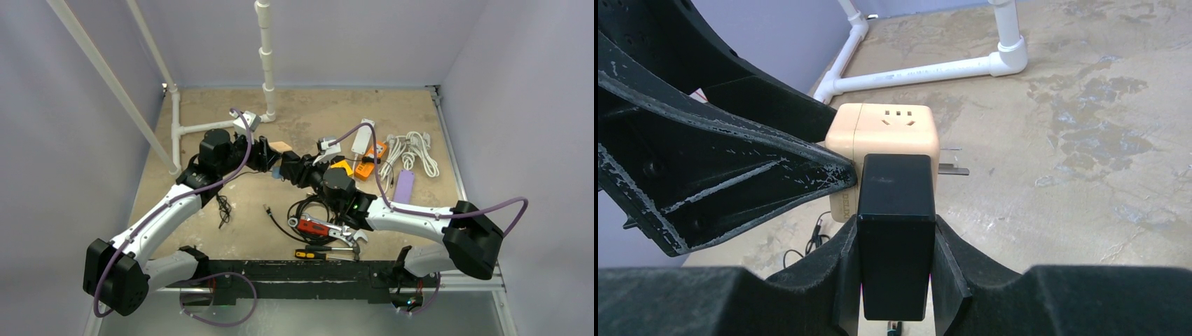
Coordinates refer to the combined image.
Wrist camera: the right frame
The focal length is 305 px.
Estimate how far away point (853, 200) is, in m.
0.160
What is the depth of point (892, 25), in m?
0.670
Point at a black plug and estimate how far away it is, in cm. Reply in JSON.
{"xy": [895, 189], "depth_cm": 12.5}
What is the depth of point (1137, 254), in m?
0.261
